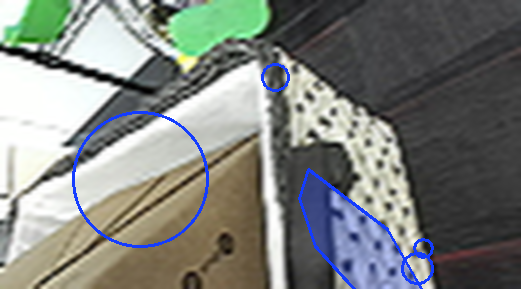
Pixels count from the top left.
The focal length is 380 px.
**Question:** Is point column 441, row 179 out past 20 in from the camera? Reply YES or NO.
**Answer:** YES.

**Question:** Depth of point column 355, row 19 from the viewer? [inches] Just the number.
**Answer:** 38.5

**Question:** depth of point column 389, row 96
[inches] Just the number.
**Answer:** 34.5

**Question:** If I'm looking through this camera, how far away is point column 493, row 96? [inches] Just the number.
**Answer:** 28.8

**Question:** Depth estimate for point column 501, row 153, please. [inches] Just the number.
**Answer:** 27.9

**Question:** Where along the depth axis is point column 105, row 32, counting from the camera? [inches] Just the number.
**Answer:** 52.9

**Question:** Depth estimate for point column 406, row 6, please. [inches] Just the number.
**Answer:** 34.9

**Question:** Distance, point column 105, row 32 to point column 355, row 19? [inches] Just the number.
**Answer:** 34.9

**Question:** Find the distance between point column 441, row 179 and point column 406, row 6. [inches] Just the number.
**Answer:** 16.1

